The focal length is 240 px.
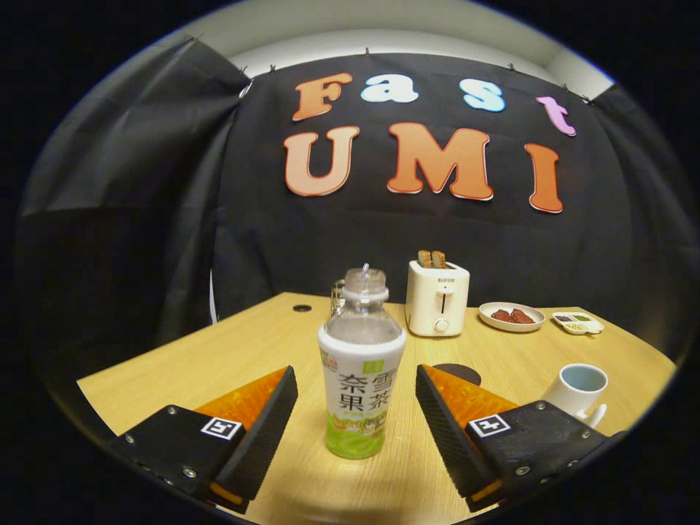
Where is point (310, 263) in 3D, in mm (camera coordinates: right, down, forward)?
(-131, 4, 792)

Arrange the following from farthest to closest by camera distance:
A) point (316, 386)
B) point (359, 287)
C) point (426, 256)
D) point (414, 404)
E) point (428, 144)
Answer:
1. point (428, 144)
2. point (426, 256)
3. point (316, 386)
4. point (414, 404)
5. point (359, 287)

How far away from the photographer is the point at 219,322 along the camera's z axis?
0.489m

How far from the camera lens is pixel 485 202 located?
63.1 cm

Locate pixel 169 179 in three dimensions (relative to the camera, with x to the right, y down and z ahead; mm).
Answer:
(-636, -342, 611)

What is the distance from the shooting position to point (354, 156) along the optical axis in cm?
71.7

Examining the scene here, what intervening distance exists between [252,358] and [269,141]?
863 millimetres

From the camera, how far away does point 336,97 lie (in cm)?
71.3

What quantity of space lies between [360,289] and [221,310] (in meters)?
0.942

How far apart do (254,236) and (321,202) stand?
0.296 meters

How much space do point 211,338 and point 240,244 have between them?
0.536 metres

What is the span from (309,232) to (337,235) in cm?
9.8

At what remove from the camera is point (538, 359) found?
28.9 cm

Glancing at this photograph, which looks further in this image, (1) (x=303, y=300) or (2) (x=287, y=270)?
(2) (x=287, y=270)

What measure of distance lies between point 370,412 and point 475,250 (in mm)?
652

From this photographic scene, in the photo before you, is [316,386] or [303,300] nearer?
[316,386]

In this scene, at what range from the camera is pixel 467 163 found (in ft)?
2.062

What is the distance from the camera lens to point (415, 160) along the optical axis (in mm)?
668

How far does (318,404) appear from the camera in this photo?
24.4 cm

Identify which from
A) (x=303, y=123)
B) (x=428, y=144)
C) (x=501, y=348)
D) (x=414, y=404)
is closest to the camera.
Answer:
(x=414, y=404)

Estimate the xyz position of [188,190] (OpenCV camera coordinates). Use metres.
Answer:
(-0.599, -0.312, 0.701)

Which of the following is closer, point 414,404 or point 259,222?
point 414,404

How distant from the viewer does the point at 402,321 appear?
1.838 feet
